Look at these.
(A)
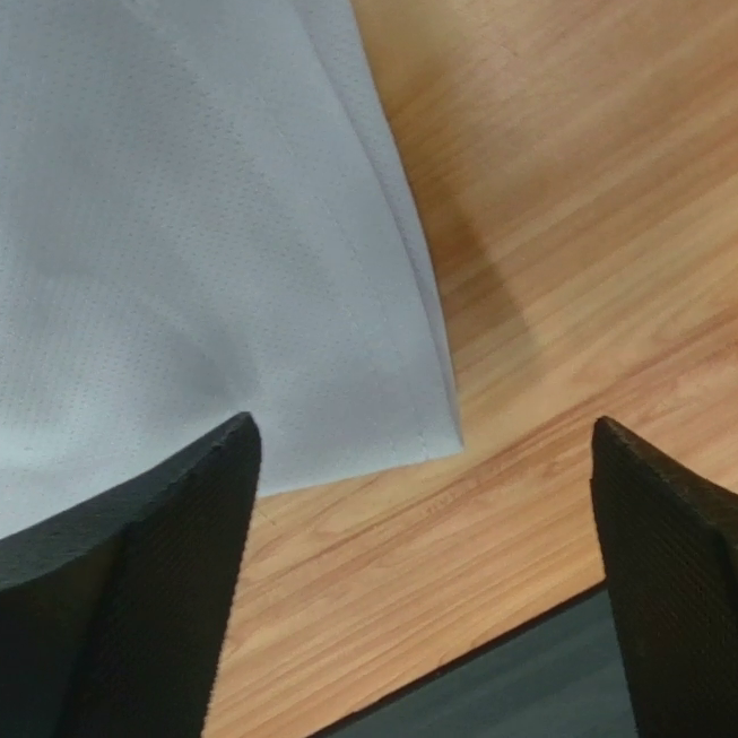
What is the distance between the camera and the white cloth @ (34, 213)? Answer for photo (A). 12.7 cm
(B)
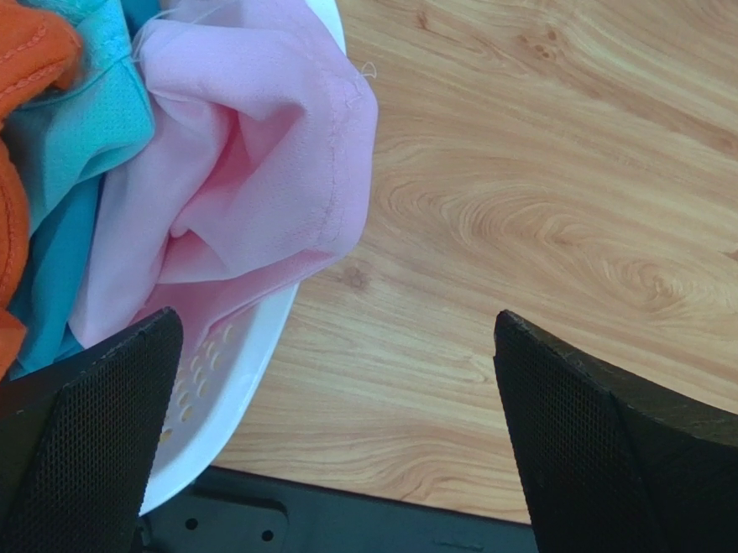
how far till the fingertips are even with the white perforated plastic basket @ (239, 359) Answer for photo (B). 1.5 cm
